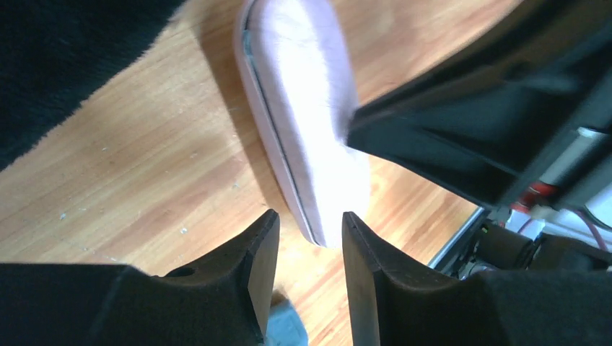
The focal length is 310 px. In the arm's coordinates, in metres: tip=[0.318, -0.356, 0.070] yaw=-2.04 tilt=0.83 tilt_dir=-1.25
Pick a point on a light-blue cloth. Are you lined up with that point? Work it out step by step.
Light-blue cloth: pixel (287, 333)
Spot straight below the gripper: (250, 180)
Offset right in the image ≈ 0.026 m
Offset up in the image ≈ -0.138 m
Image right, in the arm's axes = (cos(yaw), sin(yaw)) = (cos(-2.04), sin(-2.04)) = (-0.452, -0.892)
Image up, in the arm's axes = (-sin(yaw), cos(yaw)) = (0.892, -0.452)
Move = offset right × image right + offset up × image up = 0.026 × (-0.452, -0.892) + (-0.138) × (0.892, -0.452) = (-0.135, 0.039) m
New position = tip + move = (0.318, -0.356) + (-0.135, 0.039) = (0.183, -0.317) m
Distance to move = √((-0.135)² + 0.039²) = 0.141 m
Lined up (within 0.02 m)? 0.141 ≥ 0.02, so no
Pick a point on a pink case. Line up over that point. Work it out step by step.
Pink case: pixel (291, 55)
Spot straight below the gripper: (250, 180)
Offset right in the image ≈ 0.003 m
Offset up in the image ≈ 0.072 m
Image right, in the arm's axes = (cos(yaw), sin(yaw)) = (cos(-2.04), sin(-2.04)) = (-0.452, -0.892)
Image up, in the arm's axes = (-sin(yaw), cos(yaw)) = (0.892, -0.452)
Move = offset right × image right + offset up × image up = 0.003 × (-0.452, -0.892) + 0.072 × (0.892, -0.452) = (0.063, -0.035) m
New position = tip + move = (0.318, -0.356) + (0.063, -0.035) = (0.381, -0.391) m
Distance to move = √(0.063² + (-0.035)²) = 0.072 m
Lined up before moving (within 0.02 m)? 0.072 ≥ 0.02, so no
